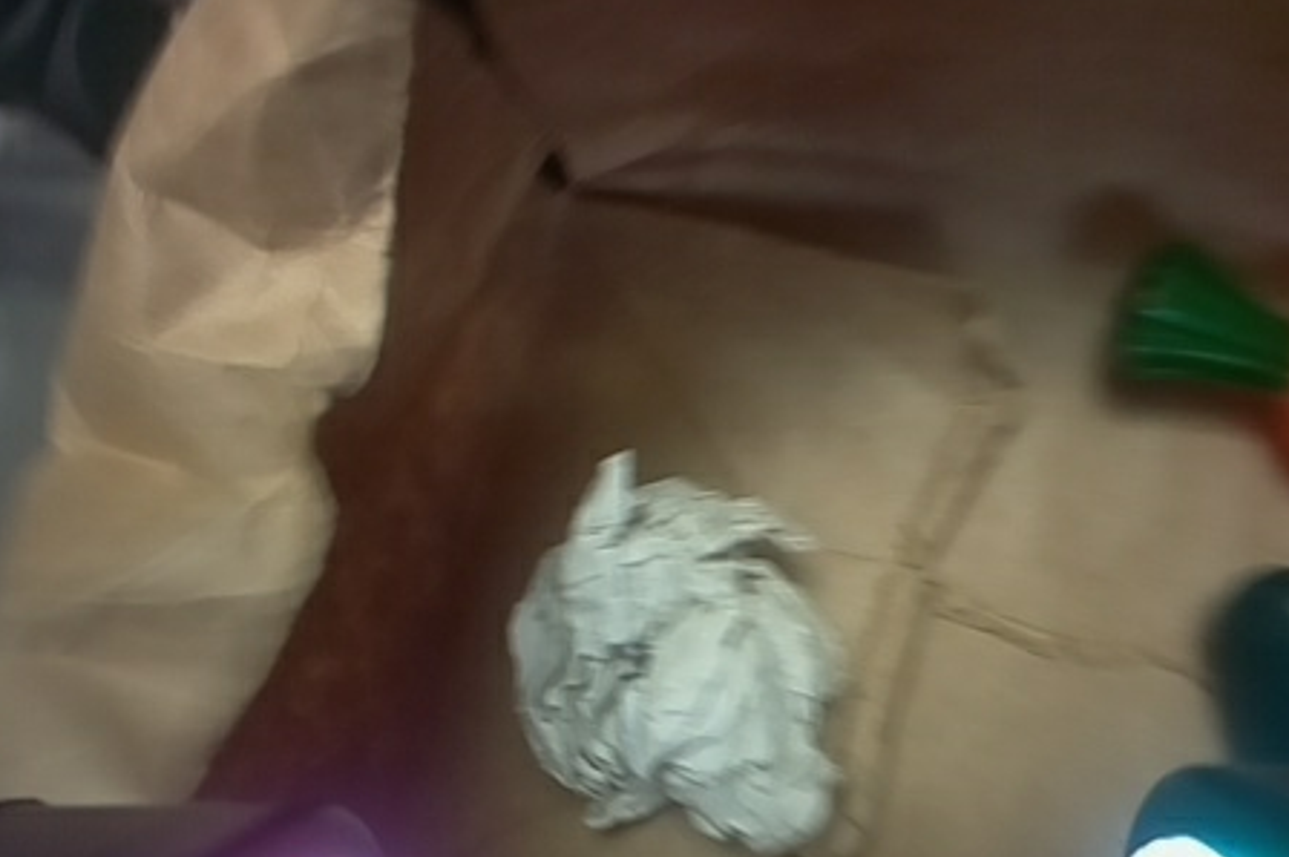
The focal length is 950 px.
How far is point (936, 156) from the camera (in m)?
0.170
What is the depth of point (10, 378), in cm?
29.8
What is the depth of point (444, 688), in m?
0.182
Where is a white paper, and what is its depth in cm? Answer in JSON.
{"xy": [674, 665], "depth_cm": 14.0}
